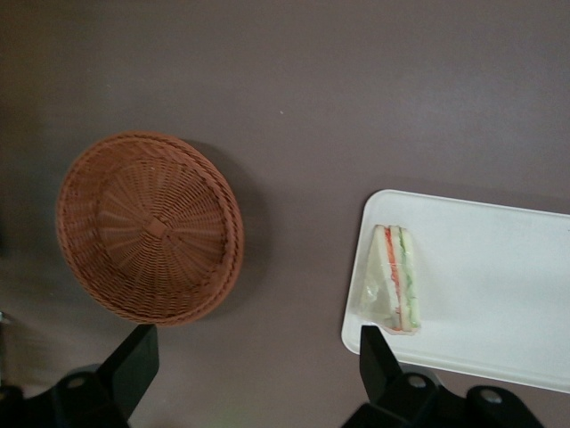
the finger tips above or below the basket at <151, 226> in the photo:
below
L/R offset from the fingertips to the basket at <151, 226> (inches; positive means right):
-8
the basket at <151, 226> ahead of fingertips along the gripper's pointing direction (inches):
15
